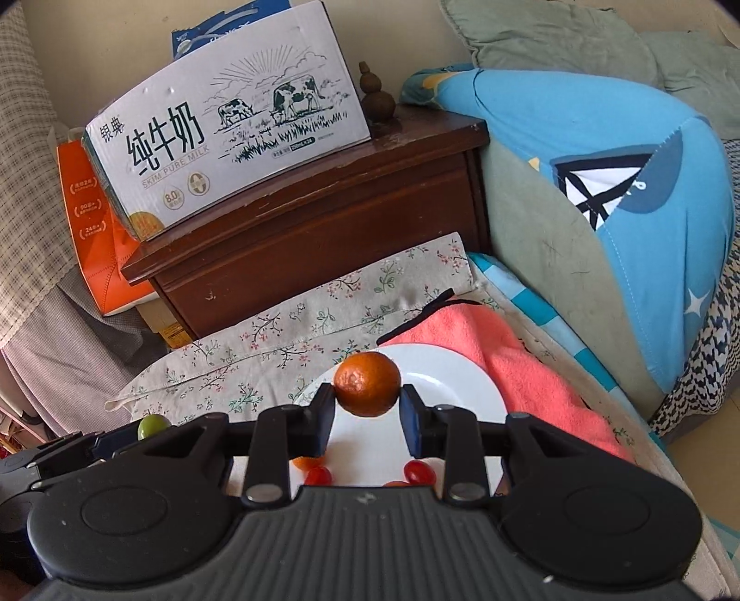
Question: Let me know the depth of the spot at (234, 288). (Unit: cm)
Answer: 42.5 centimeters

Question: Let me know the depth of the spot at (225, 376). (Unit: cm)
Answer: 41.6 centimeters

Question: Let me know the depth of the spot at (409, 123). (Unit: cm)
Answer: 42.3 centimeters

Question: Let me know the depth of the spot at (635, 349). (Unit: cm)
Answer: 21.2 centimeters

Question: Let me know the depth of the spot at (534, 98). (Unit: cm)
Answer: 23.1 centimeters

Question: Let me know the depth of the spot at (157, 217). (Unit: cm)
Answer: 39.0 centimeters

